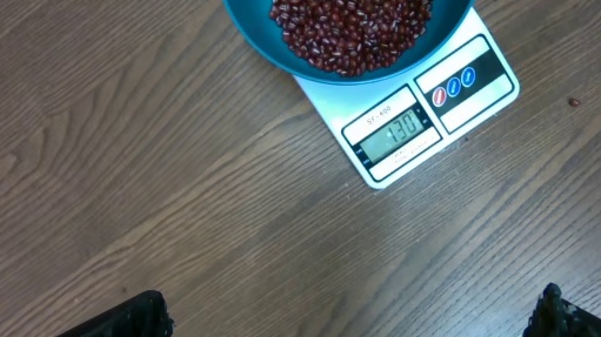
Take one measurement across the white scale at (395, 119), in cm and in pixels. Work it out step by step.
Actual size ≈ 15.3 cm
Edge pixels: (335, 136), (490, 33)
Size in the image = √((490 − 335)² + (136 − 33)²) = 186 px
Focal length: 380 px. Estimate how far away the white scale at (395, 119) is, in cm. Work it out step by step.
Depth = focal length × actual size / size in the image = 380 × 15.3 / 186 = 31.3 cm
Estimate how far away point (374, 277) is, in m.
0.34
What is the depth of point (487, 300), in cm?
34.2
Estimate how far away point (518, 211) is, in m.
0.34
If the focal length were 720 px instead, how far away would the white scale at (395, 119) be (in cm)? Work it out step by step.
Depth = focal length × actual size / size in the image = 720 × 15.3 / 186 = 59.2 cm
